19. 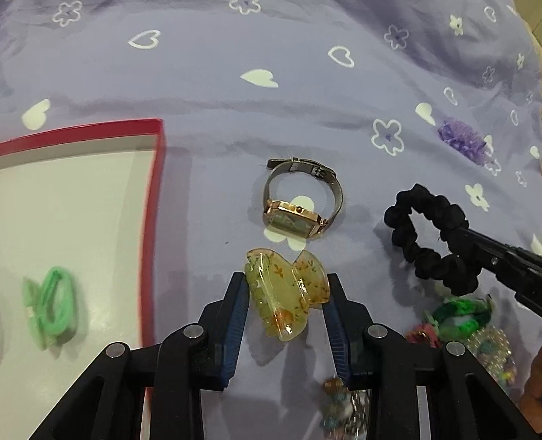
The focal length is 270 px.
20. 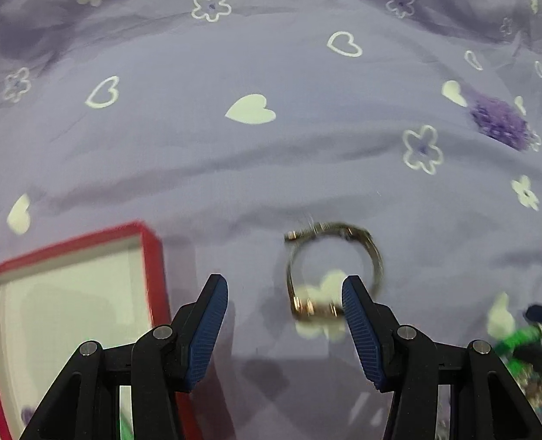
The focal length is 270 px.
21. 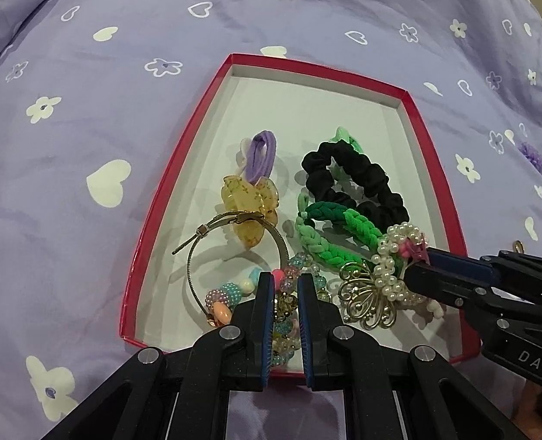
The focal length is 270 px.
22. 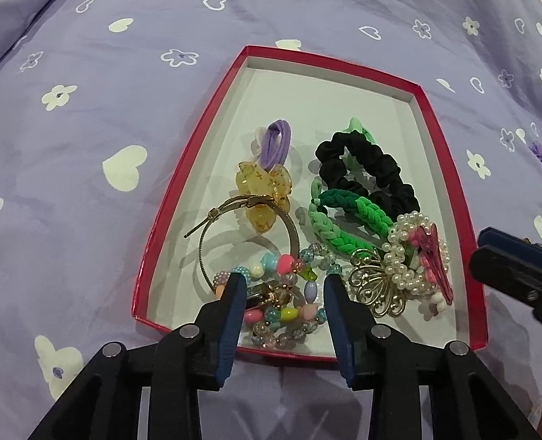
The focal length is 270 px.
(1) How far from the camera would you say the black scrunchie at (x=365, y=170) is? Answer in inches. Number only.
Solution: 7
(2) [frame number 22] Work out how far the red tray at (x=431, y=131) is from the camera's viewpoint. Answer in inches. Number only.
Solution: 9
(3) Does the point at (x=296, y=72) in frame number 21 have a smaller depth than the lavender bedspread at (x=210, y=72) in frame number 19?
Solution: No.
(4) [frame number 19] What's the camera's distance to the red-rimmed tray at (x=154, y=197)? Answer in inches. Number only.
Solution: 6
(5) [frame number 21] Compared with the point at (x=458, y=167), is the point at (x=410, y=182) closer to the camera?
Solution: Yes.
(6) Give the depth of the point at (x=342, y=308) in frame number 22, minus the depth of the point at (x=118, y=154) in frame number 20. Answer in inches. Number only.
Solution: -4
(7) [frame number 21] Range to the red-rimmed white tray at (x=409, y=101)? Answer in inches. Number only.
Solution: 10
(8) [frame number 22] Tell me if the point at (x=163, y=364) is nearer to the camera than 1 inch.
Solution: No.
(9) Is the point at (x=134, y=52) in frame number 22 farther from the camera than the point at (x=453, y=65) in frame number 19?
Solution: No.
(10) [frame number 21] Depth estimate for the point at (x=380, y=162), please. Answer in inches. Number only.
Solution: 9
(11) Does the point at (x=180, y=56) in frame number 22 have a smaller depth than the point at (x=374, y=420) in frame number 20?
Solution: No.
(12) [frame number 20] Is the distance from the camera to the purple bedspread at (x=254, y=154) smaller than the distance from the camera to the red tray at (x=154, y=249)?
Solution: No.
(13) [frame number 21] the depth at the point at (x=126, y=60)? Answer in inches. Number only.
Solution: 9
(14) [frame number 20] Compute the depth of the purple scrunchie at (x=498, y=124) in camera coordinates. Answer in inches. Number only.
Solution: 8
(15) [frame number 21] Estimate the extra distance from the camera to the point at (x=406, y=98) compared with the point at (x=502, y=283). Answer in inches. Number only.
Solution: 6
